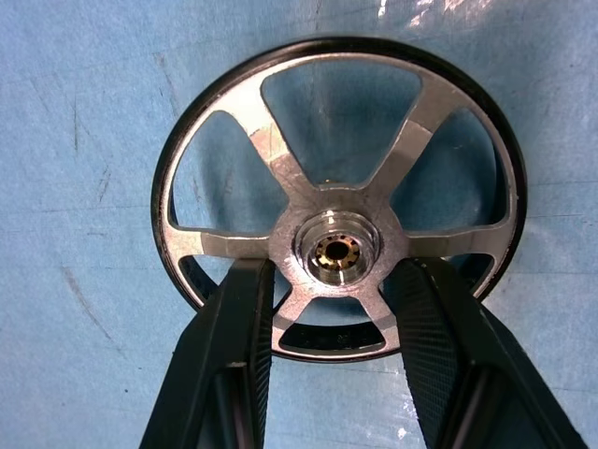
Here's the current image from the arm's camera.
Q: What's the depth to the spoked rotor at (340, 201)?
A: 9.0 cm
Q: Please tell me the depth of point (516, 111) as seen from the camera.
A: 8.5 cm
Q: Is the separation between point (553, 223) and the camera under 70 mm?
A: No
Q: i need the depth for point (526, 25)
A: 8.0 cm
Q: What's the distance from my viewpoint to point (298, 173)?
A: 9.1 cm
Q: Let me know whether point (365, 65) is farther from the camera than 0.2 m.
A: No
